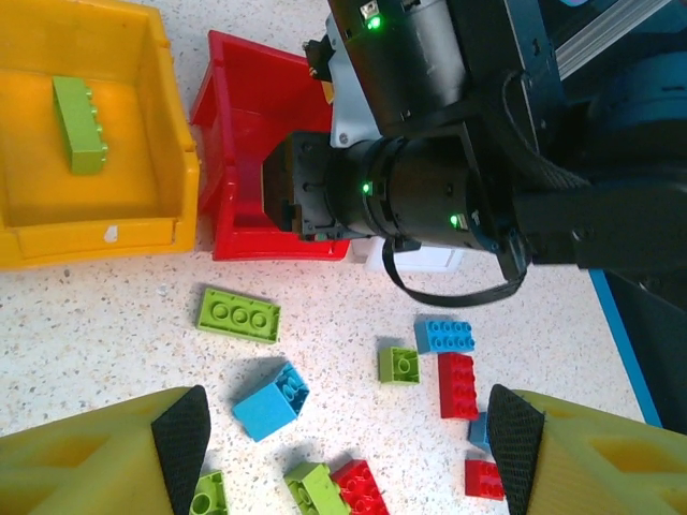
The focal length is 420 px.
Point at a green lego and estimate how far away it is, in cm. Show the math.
Location: (77, 123)
Opposite edges: (70, 77), (93, 173)
Size in pixels = √((93 − 70)² + (173 − 77)²) = 99 px
Physical size ≈ 7.1 cm
Distance from the camera = focal length × physical size ÷ size in pixels = 420 × 7.1 ÷ 99 = 30.1 cm
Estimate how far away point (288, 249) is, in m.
0.349
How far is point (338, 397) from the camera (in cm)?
36.4
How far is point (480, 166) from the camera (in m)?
0.165
